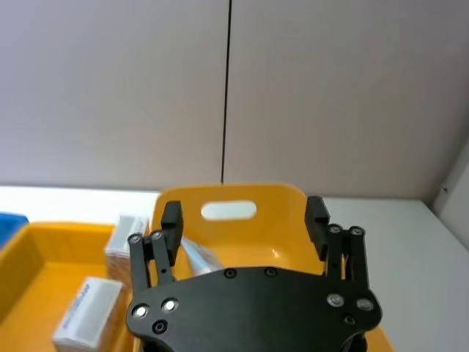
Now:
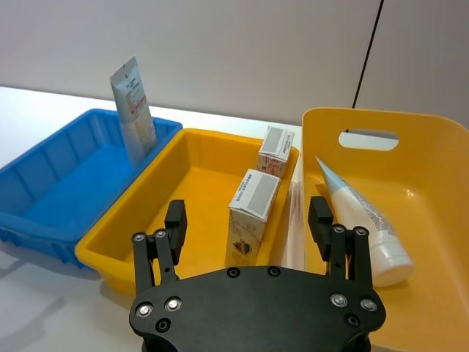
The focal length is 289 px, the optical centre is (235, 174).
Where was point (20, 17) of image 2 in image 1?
out of view
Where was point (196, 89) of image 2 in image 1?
[59, 164]
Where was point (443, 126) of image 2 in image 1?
[287, 194]
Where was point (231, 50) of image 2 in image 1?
[91, 125]
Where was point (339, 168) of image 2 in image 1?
[209, 239]
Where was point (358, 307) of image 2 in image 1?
on the gripper
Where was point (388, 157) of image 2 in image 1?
[250, 223]
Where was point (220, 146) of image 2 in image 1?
[75, 237]
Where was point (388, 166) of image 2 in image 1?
[253, 231]
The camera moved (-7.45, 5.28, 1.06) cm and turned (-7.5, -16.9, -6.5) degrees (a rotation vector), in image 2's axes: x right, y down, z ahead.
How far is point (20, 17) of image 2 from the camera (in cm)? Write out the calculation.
In image 1: out of view, so can't triangulate
Depth by eye ~ 58.2 cm
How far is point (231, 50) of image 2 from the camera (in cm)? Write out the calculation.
In image 1: (91, 125)
Lens distortion: small
With the camera's turn undone = (91, 125) rotated by (7.5, 16.9, 6.5) degrees = (191, 81)
Shift in x = 191 - 231 = -40 px
Pixels from centre = 191 - 235 = -44 px
Depth = (focal length * move right - pixels from centre * move ahead) / shift = (289 * (-7.45) - (-44) * 1.06) / (-40) = (-2153.05 - (-46.64)) / (-40) = -2106.41 / (-40) = 52.7 cm
